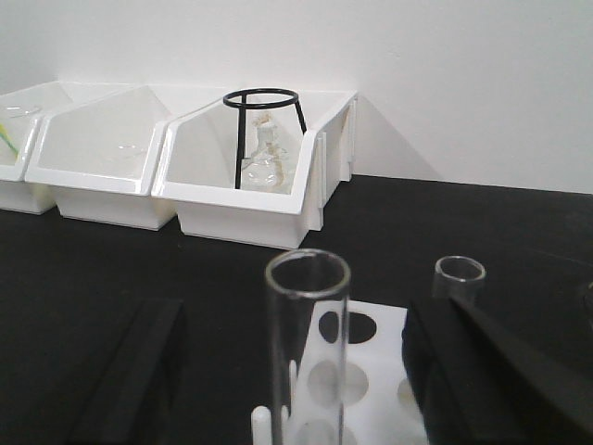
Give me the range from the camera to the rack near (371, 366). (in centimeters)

Close to 17.7 cm.

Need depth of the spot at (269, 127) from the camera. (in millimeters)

489 mm or so.

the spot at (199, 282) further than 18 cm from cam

Yes.

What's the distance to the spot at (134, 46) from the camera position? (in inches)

The camera is 25.3 in from the spot at (134, 46).

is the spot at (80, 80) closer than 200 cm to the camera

Yes.

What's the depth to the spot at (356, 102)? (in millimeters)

Roughly 560 mm.

